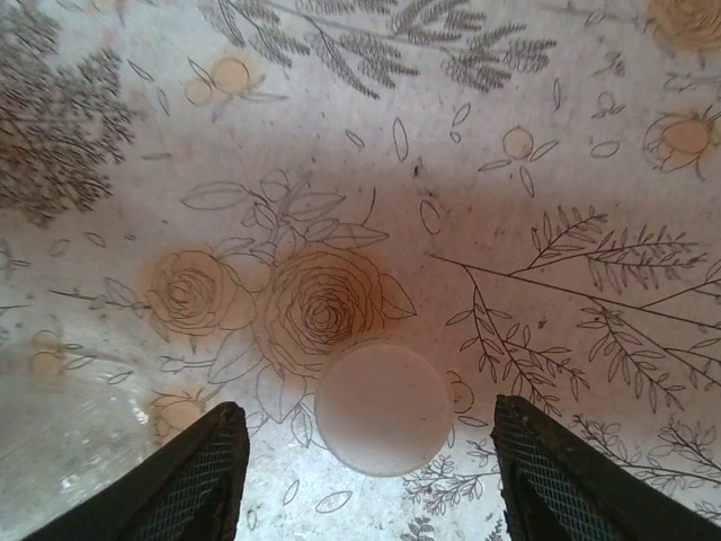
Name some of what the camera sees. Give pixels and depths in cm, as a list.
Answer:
- white cap (383, 434): 12.2 cm

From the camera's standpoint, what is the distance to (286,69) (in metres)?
0.132

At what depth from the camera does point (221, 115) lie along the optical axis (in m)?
0.133

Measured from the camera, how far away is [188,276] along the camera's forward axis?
5.29 inches

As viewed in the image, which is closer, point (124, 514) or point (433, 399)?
point (124, 514)

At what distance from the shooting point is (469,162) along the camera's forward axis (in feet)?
0.427

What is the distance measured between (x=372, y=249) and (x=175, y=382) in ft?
0.241

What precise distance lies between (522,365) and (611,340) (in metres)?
0.027

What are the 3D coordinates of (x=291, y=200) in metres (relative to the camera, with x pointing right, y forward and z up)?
(-0.021, 0.133, 0.023)

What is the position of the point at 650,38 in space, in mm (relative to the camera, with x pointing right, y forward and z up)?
(84, 127, 69)

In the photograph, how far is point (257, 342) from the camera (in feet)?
0.439

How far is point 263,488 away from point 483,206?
0.109 m

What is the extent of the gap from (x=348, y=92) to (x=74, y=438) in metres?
0.137

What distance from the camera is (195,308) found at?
13.4 cm

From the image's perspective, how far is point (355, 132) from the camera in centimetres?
13.1

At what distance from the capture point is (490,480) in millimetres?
131

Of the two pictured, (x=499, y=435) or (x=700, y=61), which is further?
(x=700, y=61)

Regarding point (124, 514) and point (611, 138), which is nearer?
point (124, 514)
